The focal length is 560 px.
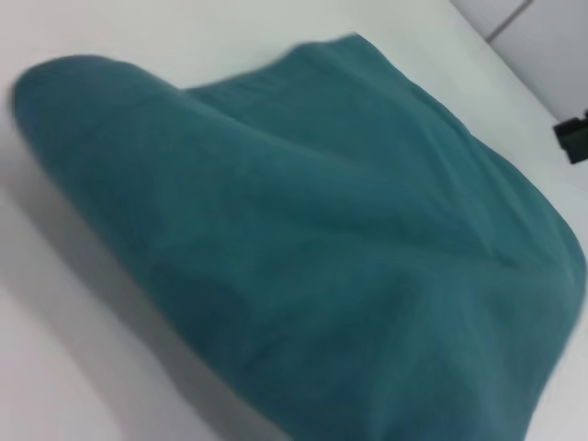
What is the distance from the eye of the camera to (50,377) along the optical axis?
6.85 inches

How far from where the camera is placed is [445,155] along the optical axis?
38.6 cm

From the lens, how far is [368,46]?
43.9 centimetres

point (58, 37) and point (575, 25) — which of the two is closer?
point (58, 37)

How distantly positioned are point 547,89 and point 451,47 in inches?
5.63

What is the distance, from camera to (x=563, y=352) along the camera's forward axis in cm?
35.5

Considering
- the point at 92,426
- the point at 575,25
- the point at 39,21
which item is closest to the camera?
the point at 92,426

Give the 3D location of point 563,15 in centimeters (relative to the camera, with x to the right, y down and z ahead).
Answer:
(29.1, -22.0, 59.6)

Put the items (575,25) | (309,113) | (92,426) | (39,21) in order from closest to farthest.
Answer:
(92,426) < (39,21) < (309,113) < (575,25)

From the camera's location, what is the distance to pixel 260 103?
0.31 metres

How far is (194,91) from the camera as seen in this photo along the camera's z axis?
29.2 centimetres

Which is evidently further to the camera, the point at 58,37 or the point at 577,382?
the point at 577,382

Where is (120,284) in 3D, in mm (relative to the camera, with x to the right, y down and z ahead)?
(-61, 22, 205)

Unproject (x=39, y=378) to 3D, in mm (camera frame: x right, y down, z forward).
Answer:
(-75, 47, 172)

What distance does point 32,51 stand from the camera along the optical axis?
24.5cm

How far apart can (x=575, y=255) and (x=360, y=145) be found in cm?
22.2

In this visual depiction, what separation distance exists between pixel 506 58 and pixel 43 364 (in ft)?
2.01

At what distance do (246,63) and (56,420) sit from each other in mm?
232

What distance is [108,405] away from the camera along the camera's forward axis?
179 mm

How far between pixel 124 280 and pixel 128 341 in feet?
0.08

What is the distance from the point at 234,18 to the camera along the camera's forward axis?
358 millimetres

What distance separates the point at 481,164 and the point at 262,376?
28.4 centimetres

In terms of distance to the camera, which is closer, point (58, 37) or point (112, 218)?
point (112, 218)
